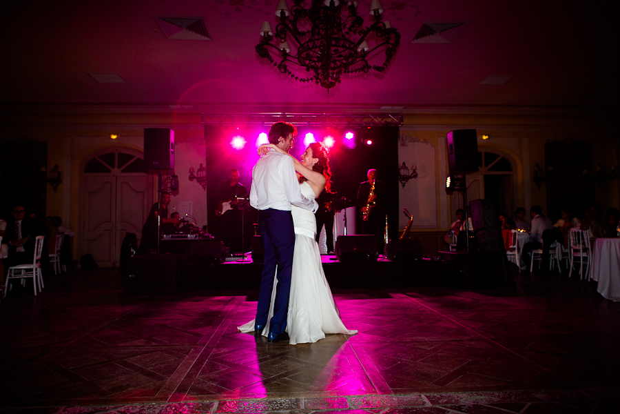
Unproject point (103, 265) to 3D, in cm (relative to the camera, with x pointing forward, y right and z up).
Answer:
(893, -476, -136)

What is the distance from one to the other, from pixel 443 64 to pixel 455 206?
391 centimetres

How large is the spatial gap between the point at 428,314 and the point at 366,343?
1.15m

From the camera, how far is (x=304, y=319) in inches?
106

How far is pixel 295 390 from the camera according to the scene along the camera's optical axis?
73.6 inches

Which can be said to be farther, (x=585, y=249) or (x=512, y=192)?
(x=512, y=192)

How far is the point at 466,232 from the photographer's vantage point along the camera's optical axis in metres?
5.52

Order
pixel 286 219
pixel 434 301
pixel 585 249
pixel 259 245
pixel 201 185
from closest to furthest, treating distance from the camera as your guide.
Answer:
1. pixel 286 219
2. pixel 434 301
3. pixel 259 245
4. pixel 585 249
5. pixel 201 185

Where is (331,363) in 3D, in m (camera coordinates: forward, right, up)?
(2.23, 0.12, -0.90)

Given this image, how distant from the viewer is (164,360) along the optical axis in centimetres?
234

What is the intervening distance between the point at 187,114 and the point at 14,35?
375cm

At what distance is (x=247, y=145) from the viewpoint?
29.2ft

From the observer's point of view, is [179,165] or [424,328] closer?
[424,328]

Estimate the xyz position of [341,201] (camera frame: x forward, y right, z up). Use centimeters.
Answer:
(546, 44, 7)

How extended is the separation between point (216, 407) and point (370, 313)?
219 cm

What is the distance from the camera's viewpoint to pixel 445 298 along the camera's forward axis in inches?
176

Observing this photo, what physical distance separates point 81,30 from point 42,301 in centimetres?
365

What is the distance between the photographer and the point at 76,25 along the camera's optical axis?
5238 mm

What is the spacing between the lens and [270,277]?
2.79 meters

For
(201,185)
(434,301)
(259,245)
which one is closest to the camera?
(434,301)

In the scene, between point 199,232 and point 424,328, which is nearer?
point 424,328

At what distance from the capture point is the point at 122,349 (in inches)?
102

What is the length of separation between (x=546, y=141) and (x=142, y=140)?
9.84 m
